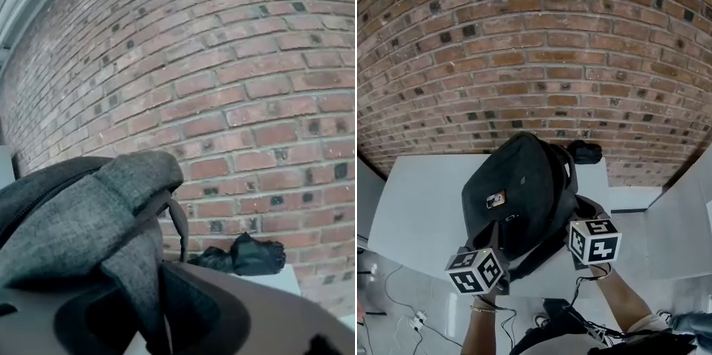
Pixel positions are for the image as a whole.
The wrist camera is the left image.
What's nearer the camera in this picture, the spot at (267, 279) or the spot at (156, 101)?
=> spot at (267, 279)
What's nearer the camera in this picture, the spot at (252, 247) or the spot at (133, 140)?
=> spot at (252, 247)
What's nearer the camera in this picture, the spot at (46, 146) or the spot at (292, 272)?
=> spot at (292, 272)
Tell me the distance from the viewpoint to the spot at (169, 98). [m] Round it. Leave out the unit.
=> 0.43
how far is the spot at (267, 279) from the spot at (169, 98) in real life
[m] Round it. Leave out the unit.
=> 0.55
Between the spot at (133, 140) and the spot at (156, 101), how far is it (m)? Round it. Leave out the unit.
=> 0.14
What's the spatial distance between the spot at (292, 272) and the spot at (46, 146) (m)? Round it. Leave out the unit.
=> 1.16
